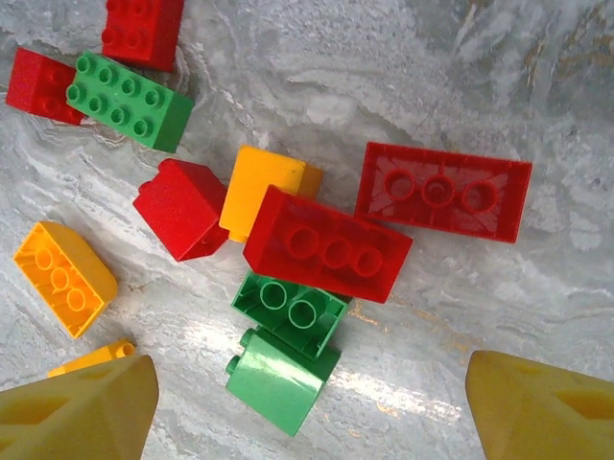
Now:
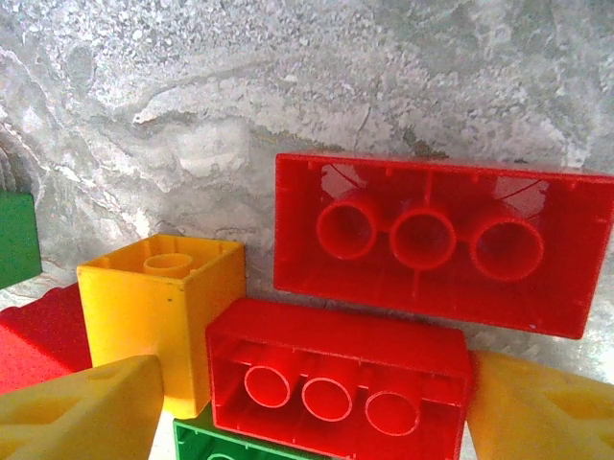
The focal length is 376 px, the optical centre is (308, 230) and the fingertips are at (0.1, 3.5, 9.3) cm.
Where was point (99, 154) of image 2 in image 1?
[255, 91]
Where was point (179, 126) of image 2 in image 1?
[315, 91]
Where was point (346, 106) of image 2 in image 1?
[416, 111]
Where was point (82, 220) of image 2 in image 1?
[222, 127]
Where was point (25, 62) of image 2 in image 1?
[232, 25]
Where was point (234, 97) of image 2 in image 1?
[355, 86]
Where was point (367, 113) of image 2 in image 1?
[426, 118]
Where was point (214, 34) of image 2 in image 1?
[357, 50]
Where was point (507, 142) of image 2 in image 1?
[492, 154]
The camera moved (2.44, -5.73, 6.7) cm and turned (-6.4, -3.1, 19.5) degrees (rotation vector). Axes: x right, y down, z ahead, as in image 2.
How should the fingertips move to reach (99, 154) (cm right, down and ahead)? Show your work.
In image 1: (255, 91)
Lens distortion: small
Corrected for the turn = (255, 91) rotated by (6.4, 3.1, -19.5) degrees = (221, 67)
Parallax in x = 221 − 99 = 122 px
Pixels from centre = 221 − 308 = -87 px
Depth = (focal length × move right − pixels from centre × move ahead) ÷ parallax = (376 × 2.44 − (-87) × 6.7) ÷ 122 = (917.44 − (-582.9)) ÷ 122 = 1500.34 ÷ 122 = 12.3 cm
Right of the camera = (x − centre x) × depth ÷ focal length = (99 − 308) × 12.3 ÷ 376 = -6.8 cm
Down from the camera = (y − centre y) × depth ÷ focal length = (154 − 230) × 12.3 ÷ 376 = -2.5 cm
From the fingertips = (right, down, depth) − fingertips = (-6.8, -2.5, 12.3) − (0.1, 3.5, 9.3) = (-6.9, -6.0, 3.0) cm
Between the fingers? no
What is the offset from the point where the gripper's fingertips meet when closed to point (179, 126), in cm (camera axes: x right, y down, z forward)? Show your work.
In image 1: (315, 91)
Lens distortion: small
Corrected for the turn = (315, 91) rotated by (6.4, 3.1, -19.5) degrees = (279, 44)
Parallax in x = 279 − 179 = 100 px
Pixels from centre = 279 − 308 = -29 px
Depth = (focal length × move right − pixels from centre × move ahead) ÷ parallax = (376 × 2.44 − (-29) × 6.7) ÷ 100 = (917.44 − (-194.3)) ÷ 100 = 1111.74 ÷ 100 = 11.1 cm
Right of the camera = (x − centre x) × depth ÷ focal length = (179 − 308) × 11.1 ÷ 376 = -3.8 cm
Down from the camera = (y − centre y) × depth ÷ focal length = (126 − 230) × 11.1 ÷ 376 = -3.1 cm
From the fingertips = (right, down, depth) − fingertips = (-3.8, -3.1, 11.1) − (0.1, 3.5, 9.3) = (-3.9, -6.6, 1.8) cm
Between the fingers? no
